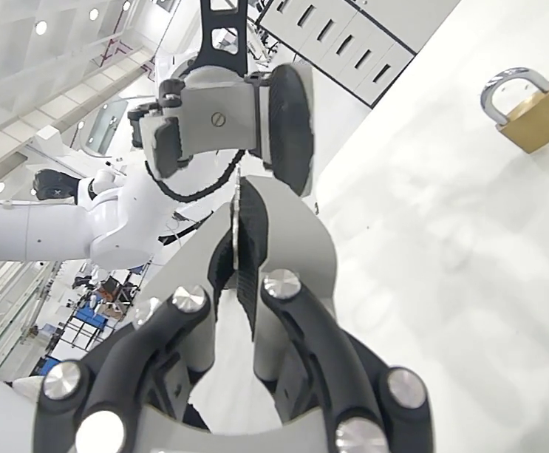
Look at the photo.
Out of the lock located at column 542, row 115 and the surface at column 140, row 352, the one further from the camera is the lock located at column 542, row 115.
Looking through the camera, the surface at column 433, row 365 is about 0.259 m away.
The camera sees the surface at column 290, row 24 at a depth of 1.815 m.
